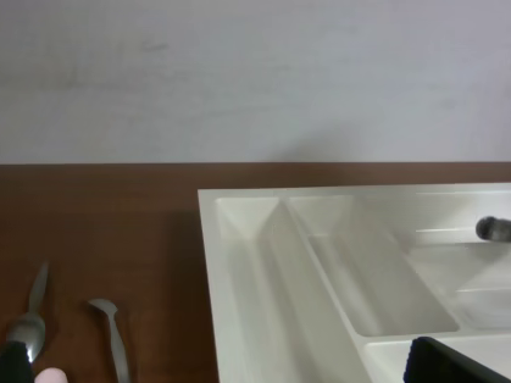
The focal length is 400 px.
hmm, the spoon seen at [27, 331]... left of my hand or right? left
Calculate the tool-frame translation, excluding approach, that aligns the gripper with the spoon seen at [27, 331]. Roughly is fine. 15 centimeters to the left, 14 centimeters down
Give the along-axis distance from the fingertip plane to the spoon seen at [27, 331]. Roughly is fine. 17 centimeters
